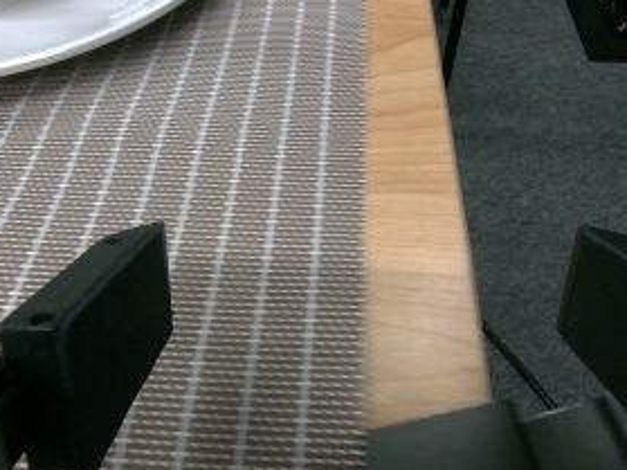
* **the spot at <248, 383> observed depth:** 111 mm
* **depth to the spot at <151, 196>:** 141 mm
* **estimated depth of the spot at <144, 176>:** 145 mm
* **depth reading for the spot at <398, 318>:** 119 mm
